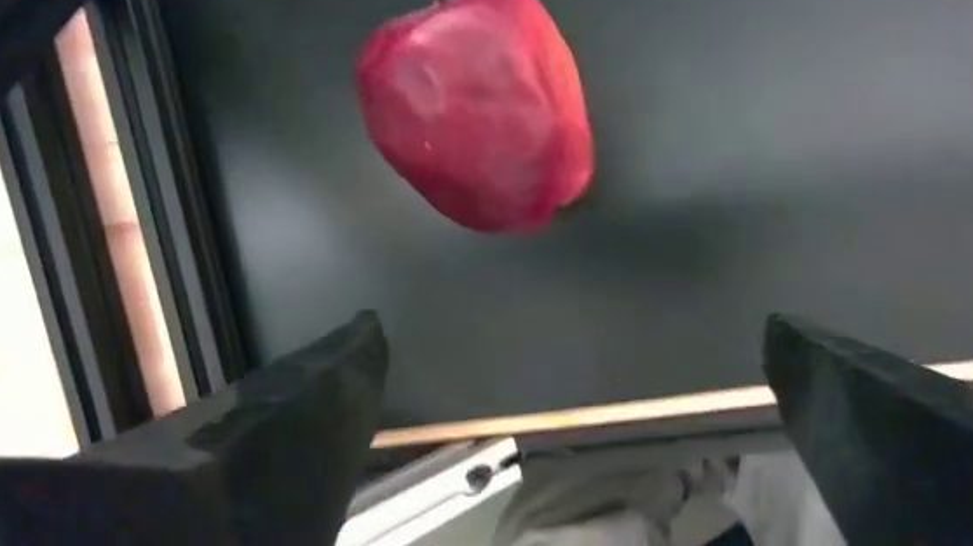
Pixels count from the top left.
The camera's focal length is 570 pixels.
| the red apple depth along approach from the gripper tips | 0.071m |
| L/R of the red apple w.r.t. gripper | left |
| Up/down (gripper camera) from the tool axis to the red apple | up |
